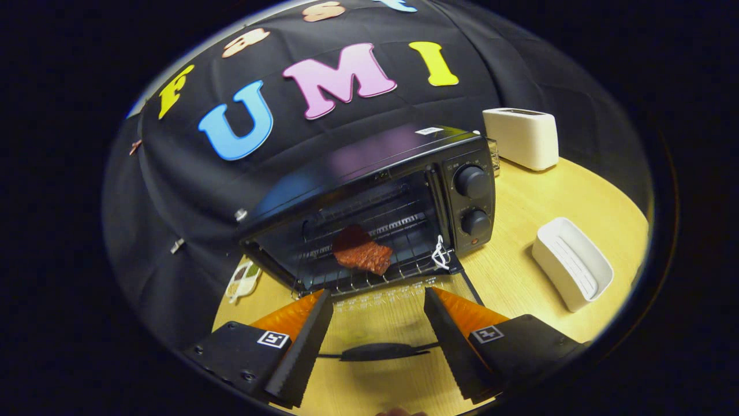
Going by depth from the camera, is the small patterned plate near 242,280 the nearer one relative to the surface at 497,104? Answer yes or no. Answer: Yes.
Check: the surface at 372,129 nearer than 100 cm to camera? Answer yes or no. Answer: Yes.
What depth does the camera see the table near 537,208 at in cm? Just the number. Answer: 26.0
From the camera, how far is the black toaster oven near 404,173 in cm? Just the number. Answer: 16.4
I want to know how far the white toaster near 522,138 is from the camera. I need it in cm. Just the number. Answer: 30.7
